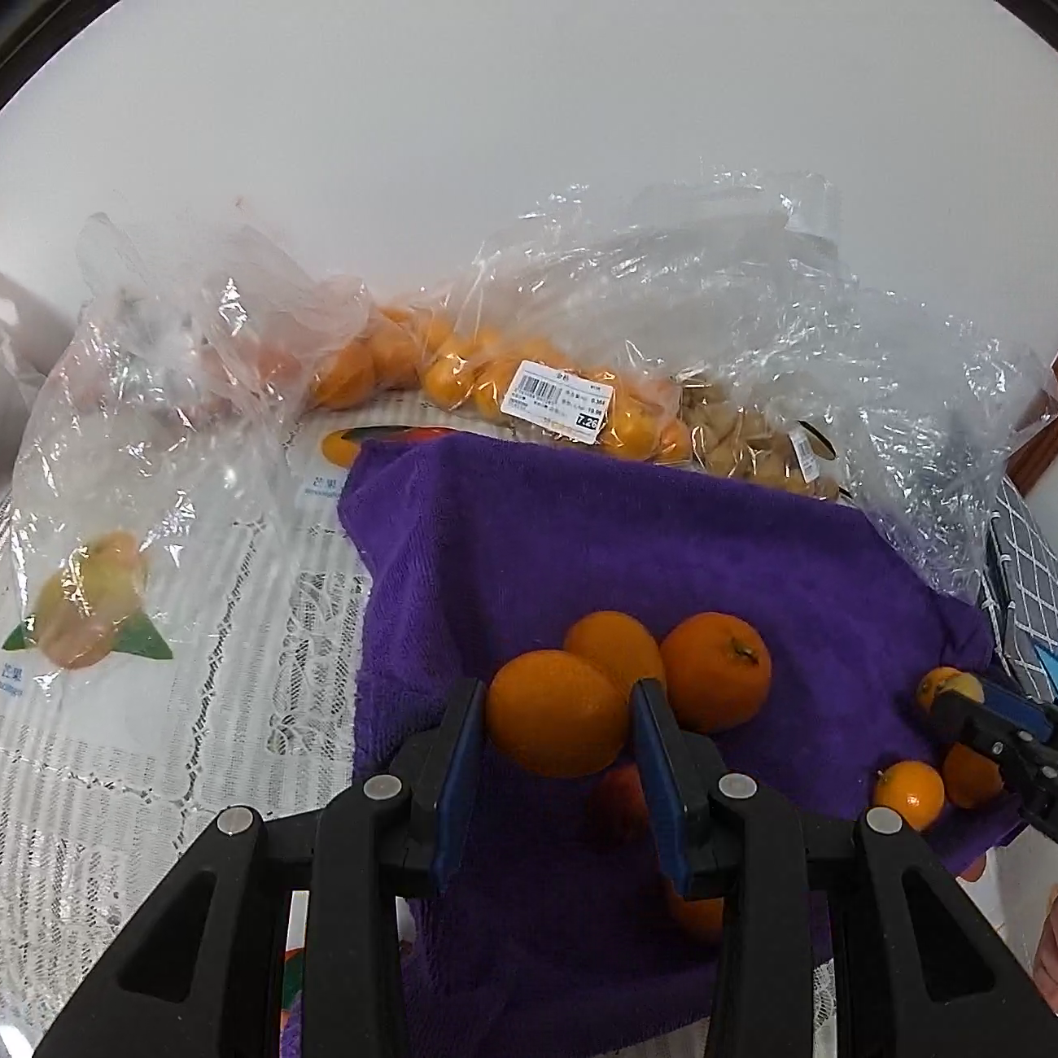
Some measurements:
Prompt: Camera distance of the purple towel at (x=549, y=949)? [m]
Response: ~0.11 m

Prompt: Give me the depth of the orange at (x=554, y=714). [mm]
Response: ~111 mm

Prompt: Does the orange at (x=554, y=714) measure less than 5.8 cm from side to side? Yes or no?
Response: yes

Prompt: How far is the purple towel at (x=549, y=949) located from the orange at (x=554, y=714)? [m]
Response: ~0.07 m

